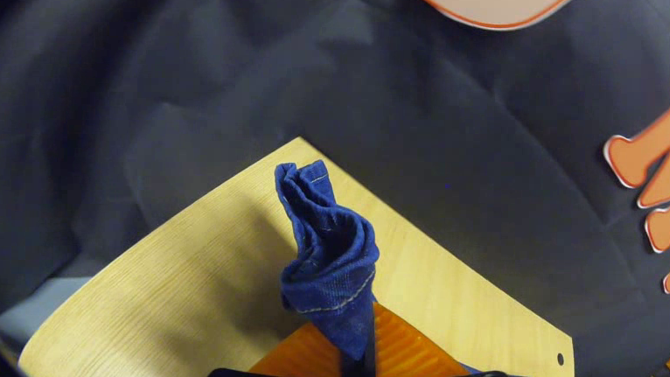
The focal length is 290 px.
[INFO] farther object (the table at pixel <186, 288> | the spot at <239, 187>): the spot at <239, 187>
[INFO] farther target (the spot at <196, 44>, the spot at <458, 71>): the spot at <196, 44>
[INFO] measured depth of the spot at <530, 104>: 28.6 centimeters
